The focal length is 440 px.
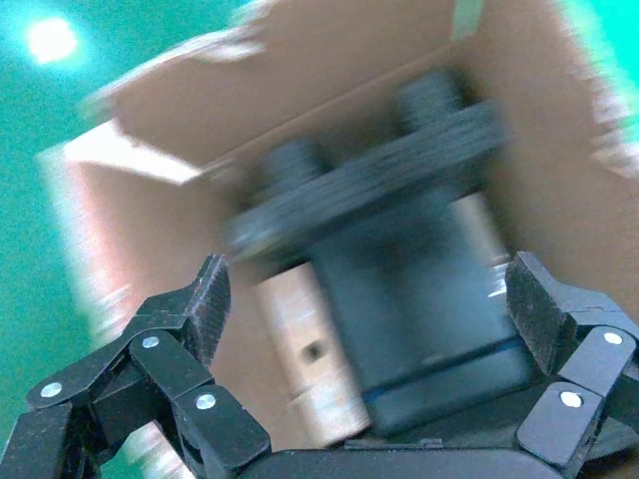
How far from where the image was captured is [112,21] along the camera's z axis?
45.7 cm

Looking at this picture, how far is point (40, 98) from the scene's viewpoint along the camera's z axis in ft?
1.53

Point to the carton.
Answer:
(605, 230)

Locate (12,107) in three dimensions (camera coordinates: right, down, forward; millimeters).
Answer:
(-322, -139, 471)

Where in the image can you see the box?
[300, 350]

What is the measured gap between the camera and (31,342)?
454 mm

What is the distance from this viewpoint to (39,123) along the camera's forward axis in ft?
1.53

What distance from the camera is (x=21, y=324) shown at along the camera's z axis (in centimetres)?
45.7

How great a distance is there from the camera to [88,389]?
0.10 meters

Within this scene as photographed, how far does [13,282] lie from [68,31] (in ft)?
0.88

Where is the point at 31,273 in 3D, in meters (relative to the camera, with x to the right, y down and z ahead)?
(-0.296, 0.036, 0.458)

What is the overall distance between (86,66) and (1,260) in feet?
0.72

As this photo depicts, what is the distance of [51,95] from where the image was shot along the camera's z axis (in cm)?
46.4

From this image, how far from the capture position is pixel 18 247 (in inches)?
18.20

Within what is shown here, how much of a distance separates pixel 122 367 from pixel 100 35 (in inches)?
18.16

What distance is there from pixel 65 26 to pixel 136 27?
0.08 metres
